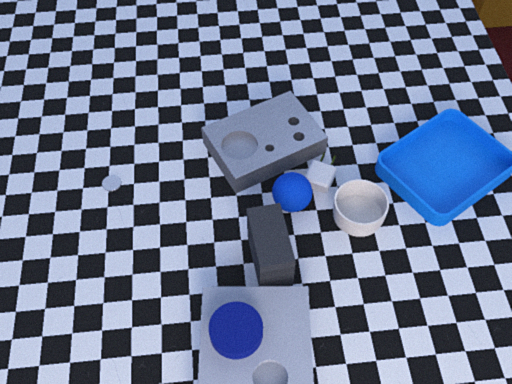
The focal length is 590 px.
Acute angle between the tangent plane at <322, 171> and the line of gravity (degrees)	90
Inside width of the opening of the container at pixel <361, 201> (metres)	0.05
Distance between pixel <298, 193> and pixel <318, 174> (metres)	0.05
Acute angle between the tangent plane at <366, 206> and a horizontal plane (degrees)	0
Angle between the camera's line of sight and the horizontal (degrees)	56
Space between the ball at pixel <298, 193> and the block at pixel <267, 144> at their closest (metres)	0.02
